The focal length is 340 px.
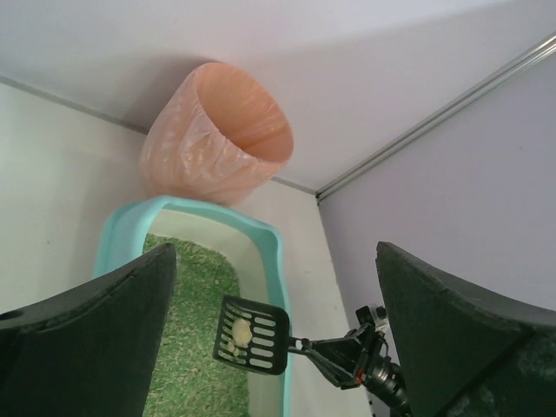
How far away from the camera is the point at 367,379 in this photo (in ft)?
1.681

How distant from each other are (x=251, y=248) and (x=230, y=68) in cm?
36.6

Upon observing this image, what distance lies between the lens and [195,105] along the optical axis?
547mm

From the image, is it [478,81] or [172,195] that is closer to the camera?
[172,195]

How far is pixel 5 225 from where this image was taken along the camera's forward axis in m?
0.498

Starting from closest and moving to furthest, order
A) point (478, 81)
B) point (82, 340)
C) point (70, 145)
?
point (82, 340), point (70, 145), point (478, 81)

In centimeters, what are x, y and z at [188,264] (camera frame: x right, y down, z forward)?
(-18.5, 11.1, 67.7)

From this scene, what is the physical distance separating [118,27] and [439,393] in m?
0.680

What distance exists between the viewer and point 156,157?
596mm

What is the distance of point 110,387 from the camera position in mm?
92

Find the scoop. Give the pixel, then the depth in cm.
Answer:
(252,334), 49.4 cm

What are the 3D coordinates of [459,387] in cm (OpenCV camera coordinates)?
(4.4, 4.4, 8.2)

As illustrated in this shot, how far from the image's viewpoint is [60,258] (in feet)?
1.729

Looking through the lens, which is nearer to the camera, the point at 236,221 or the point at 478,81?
the point at 236,221

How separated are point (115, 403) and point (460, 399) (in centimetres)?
9.2

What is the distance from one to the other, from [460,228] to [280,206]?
1.580ft

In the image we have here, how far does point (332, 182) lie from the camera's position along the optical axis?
1.154 metres

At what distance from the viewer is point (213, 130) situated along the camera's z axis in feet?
1.766
